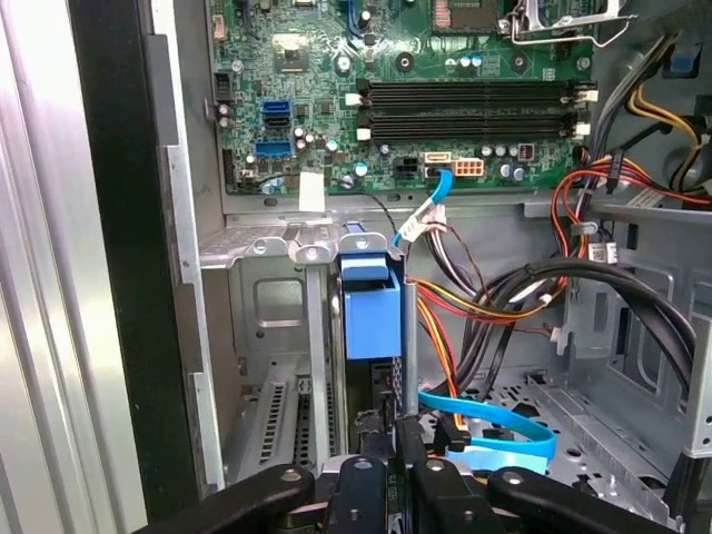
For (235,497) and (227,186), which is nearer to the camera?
(235,497)

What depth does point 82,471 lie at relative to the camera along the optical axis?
1.109ft

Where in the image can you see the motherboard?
[401,90]

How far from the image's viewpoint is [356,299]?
16.3cm

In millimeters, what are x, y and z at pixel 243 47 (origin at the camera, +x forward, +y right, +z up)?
(273, -71, 141)

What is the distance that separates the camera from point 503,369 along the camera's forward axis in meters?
0.347

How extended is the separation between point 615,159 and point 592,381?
0.152 meters

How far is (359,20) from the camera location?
27.2 cm

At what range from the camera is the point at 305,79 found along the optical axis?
0.918 ft

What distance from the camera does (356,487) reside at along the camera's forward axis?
0.334 ft

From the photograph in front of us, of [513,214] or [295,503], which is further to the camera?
[513,214]

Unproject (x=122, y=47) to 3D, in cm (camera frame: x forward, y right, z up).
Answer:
(12.6, -6.7, 6.5)

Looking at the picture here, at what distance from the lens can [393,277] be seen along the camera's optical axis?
170 millimetres

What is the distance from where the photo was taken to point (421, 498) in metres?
0.106

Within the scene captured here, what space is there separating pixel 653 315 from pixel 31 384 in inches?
16.19

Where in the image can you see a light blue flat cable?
(521, 425)

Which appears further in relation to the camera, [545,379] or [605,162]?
[545,379]

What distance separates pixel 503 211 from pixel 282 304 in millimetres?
175

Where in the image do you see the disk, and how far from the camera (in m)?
(369, 306), 0.164 m

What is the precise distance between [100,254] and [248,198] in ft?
0.375
